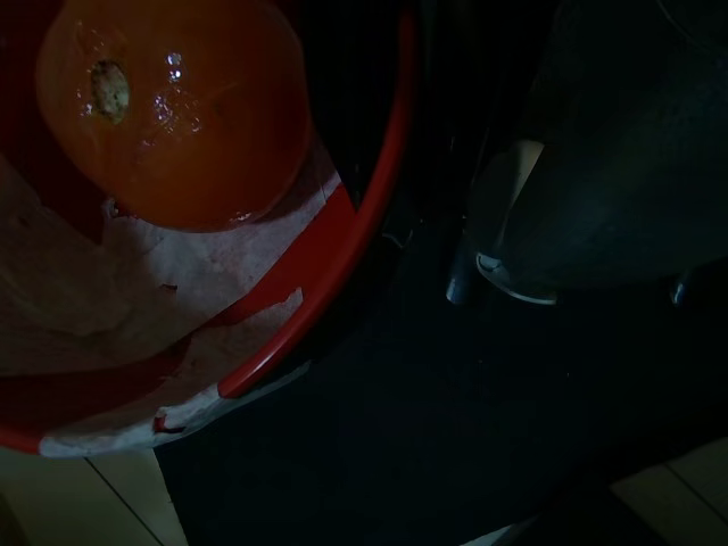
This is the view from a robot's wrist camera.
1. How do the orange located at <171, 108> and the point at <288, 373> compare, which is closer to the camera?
Should be the point at <288, 373>.
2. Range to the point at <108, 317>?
Maybe 13.5 centimetres.
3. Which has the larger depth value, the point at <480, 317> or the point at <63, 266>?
The point at <480, 317> sits farther back.
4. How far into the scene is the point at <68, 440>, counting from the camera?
About 8.0 centimetres.
